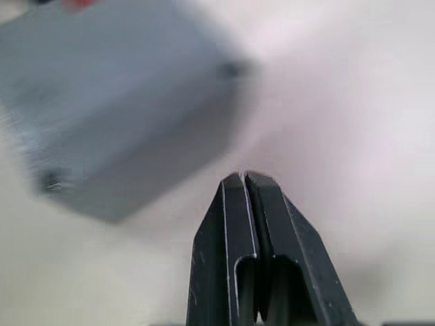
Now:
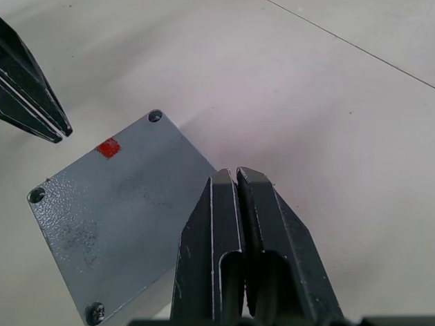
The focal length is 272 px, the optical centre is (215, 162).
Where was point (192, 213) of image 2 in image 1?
on the gripper
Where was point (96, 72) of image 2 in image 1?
out of view
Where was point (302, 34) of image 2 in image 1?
out of view
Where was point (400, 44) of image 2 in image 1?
out of view
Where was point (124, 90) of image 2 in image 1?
out of view
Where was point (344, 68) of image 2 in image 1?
out of view
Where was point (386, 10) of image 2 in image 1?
out of view
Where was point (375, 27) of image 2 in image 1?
out of view
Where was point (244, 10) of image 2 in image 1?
out of view
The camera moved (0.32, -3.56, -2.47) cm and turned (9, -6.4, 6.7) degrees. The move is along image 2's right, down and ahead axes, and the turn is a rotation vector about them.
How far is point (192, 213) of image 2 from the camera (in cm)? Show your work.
Match in image 1: it moves with the camera, so can't triangulate
Estimated depth ≈ 7.6 cm
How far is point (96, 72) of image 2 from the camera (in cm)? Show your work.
Match in image 1: out of view, so can't triangulate
Estimated depth ≈ 23.7 cm
